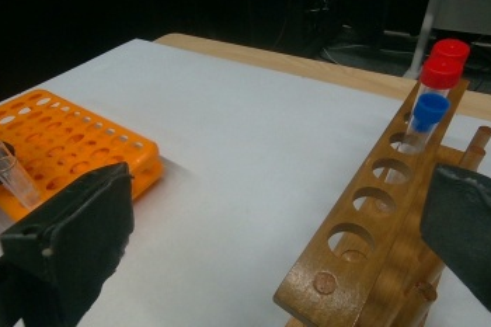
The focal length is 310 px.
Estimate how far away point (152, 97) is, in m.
0.454
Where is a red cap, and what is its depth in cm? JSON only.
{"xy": [442, 69], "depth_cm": 17.9}
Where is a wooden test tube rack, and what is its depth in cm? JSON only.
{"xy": [362, 278], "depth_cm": 13.8}
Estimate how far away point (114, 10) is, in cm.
120.7
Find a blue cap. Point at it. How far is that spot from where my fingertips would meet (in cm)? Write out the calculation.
Where the fingertips would meet: pixel (269, 176), depth ≈ 11.2 cm
Blue cap: pixel (432, 105), depth ≈ 17.5 cm
Forward = object depth − fingertip depth = 17.5 − 11.2 = 6.3 cm
Right of the fingertips ≈ 10.0 cm
Down from the fingertips ≈ -3.7 cm
Total distance = √(forward² + right² + down²) = √(6.3² + 10.0² + (-3.7)²) = 12.4 cm
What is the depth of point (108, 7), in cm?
118.2
